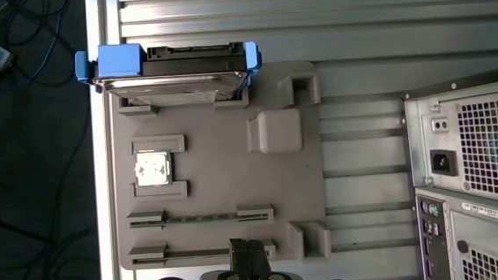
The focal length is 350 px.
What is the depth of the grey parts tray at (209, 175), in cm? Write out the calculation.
True span: about 21.7 cm
Edges: (114, 174), (321, 159)
Span in pixels = sqrt((321 - 114)^2 + (174 - 159)^2) = 208 px
Depth = focal length * true span / span in pixels = 350 * 21.7 / 208 = 36.5 cm
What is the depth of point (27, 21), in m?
1.165
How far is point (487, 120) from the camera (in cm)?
27.9
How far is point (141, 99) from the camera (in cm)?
29.3
